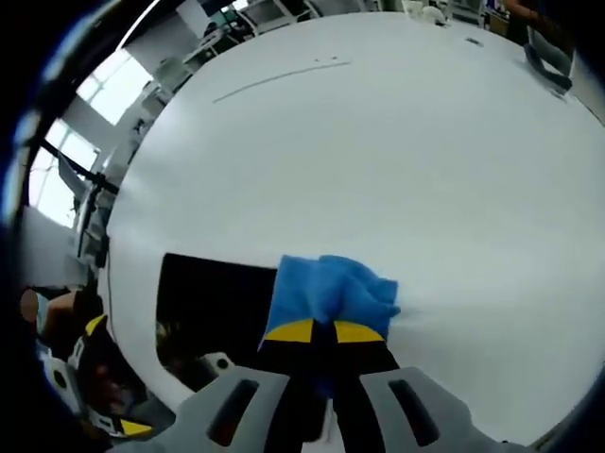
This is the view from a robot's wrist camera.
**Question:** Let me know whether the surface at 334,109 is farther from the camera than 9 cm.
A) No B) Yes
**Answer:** B

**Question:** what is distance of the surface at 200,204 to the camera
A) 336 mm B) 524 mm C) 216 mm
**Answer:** C

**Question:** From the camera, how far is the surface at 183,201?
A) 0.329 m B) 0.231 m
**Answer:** B

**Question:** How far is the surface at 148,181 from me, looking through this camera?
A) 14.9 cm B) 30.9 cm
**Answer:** B

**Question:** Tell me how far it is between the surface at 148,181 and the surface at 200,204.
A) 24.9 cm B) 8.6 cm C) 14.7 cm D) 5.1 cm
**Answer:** A

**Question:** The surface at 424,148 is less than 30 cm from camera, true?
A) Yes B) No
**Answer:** A

